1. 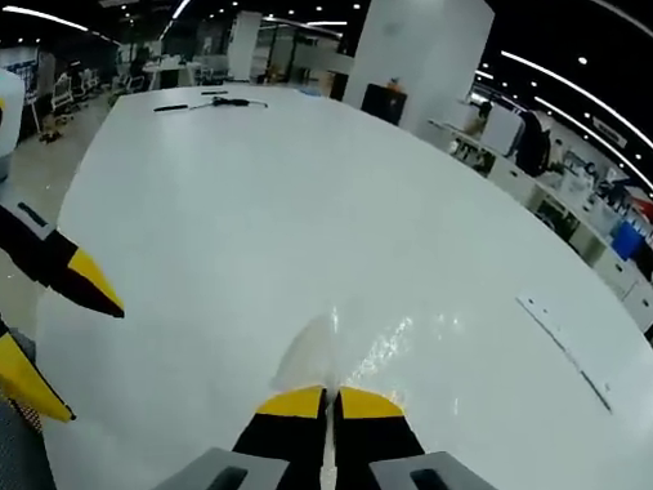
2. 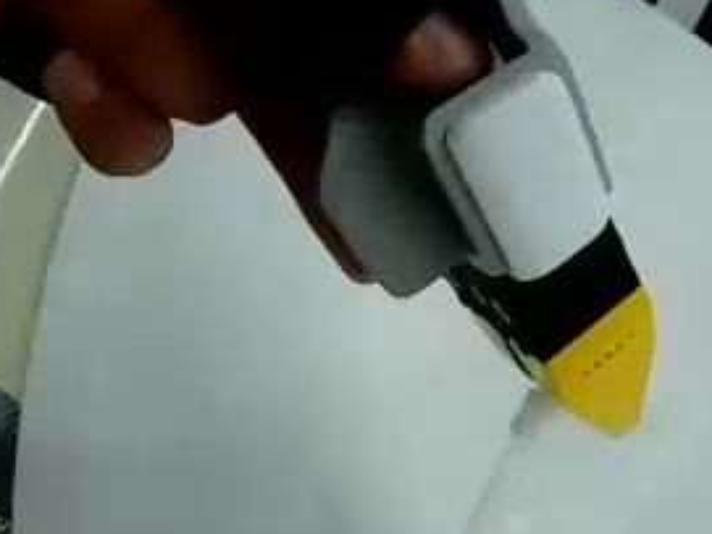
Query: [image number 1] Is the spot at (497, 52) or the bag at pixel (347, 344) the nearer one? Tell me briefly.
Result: Looks like the bag at pixel (347, 344).
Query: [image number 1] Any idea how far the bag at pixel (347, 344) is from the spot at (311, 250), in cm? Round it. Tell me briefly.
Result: About 13 centimetres, straight-line.
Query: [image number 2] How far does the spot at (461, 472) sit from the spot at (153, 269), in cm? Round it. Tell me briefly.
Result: Straight line: 17 centimetres.
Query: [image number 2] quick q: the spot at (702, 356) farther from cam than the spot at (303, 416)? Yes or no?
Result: yes
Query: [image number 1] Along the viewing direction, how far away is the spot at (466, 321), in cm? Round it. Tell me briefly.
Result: 28 centimetres or so.
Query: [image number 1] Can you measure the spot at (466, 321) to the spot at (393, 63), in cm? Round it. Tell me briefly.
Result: 236 centimetres
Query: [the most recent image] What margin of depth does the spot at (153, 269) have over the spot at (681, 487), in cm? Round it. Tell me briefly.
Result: Something like 5 centimetres.
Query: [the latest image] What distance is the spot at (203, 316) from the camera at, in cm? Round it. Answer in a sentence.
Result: That's 24 centimetres.
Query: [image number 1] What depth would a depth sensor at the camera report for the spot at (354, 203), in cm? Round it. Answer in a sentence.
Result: The spot at (354, 203) sits about 44 centimetres away.
